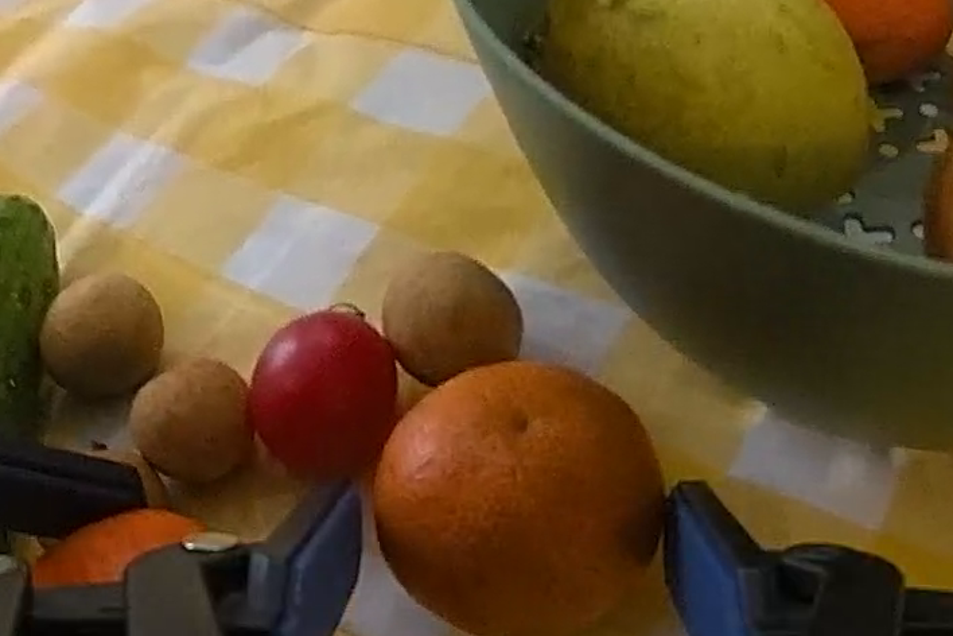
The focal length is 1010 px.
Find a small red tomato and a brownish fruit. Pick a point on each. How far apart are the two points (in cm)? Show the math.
Small red tomato: at (325, 375), depth ~ 18.2 cm
Brownish fruit: at (451, 313), depth ~ 18.7 cm
Difference in the image plane ~ 2.6 cm
Depth difference = 18.7 - 18.2 = 0.5 cm
Total distance = sqrt(difference in the image plane**2 + depth difference**2) = sqrt(2.6**2 + 0.5**2) = 2.6 cm
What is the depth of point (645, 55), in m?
0.177
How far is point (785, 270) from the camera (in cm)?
12.1
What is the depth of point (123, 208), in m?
0.247
